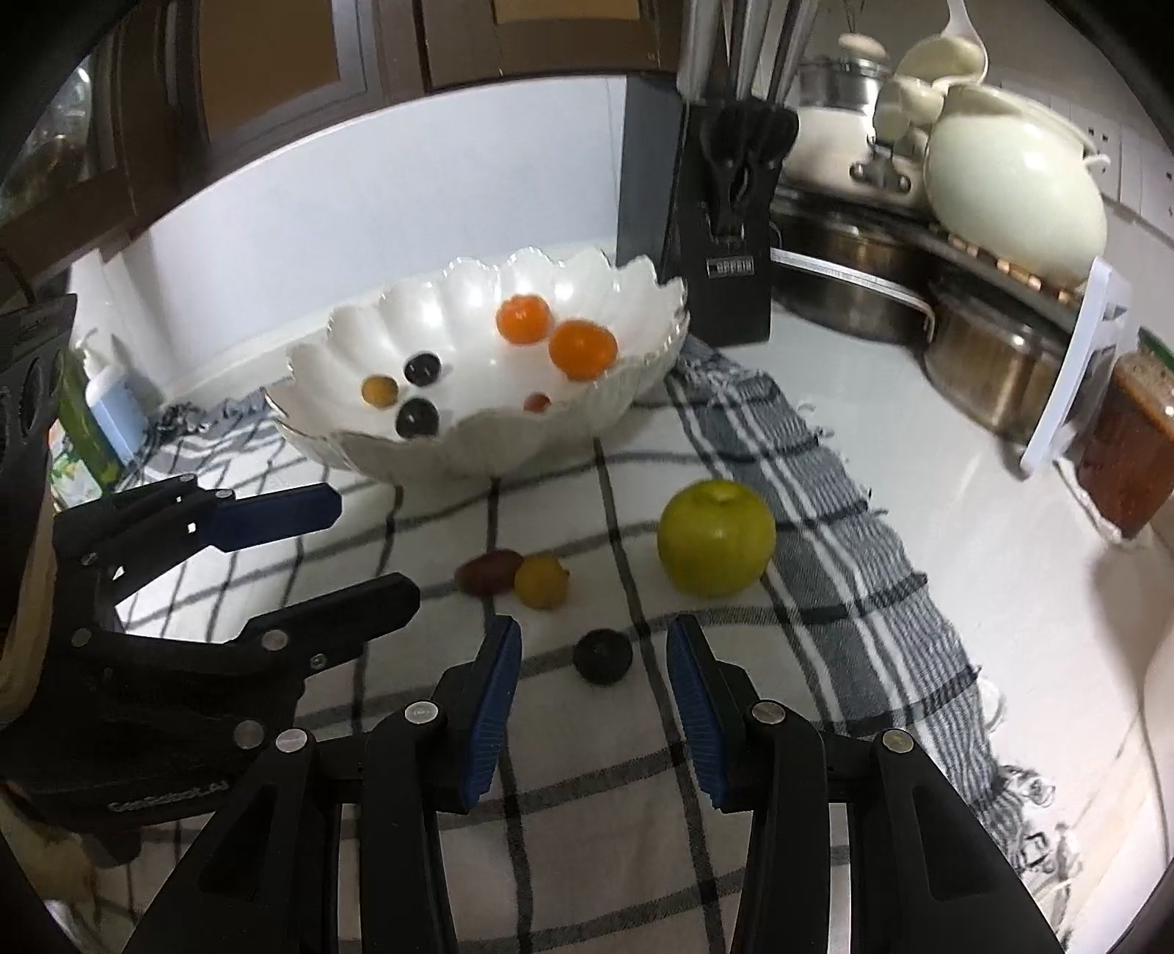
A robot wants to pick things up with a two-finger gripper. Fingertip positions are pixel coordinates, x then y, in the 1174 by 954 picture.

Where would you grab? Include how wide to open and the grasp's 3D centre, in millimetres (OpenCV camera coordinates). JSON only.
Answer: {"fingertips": [[547, 668], [659, 651]], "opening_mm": 44, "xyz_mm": [3, 59, 166]}

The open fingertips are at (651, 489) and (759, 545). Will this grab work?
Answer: No

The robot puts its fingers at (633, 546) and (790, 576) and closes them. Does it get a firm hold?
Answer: Yes

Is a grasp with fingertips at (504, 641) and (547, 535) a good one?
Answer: Yes

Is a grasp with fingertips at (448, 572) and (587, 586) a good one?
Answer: Yes

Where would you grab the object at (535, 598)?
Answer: [[488, 547], [563, 625]]

